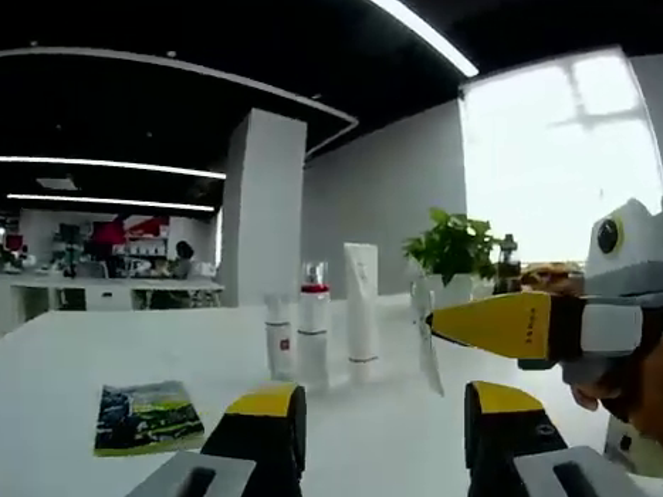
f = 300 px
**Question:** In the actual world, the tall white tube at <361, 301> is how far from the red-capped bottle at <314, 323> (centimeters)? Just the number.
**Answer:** 7.3

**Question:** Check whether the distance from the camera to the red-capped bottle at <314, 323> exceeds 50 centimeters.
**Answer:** nope

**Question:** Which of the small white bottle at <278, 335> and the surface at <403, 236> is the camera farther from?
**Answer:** surface at <403, 236>

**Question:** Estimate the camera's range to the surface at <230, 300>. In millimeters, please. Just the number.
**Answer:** 2881

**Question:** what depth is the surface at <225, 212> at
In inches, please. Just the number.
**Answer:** 124.4

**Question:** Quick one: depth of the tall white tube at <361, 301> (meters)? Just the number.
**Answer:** 0.385

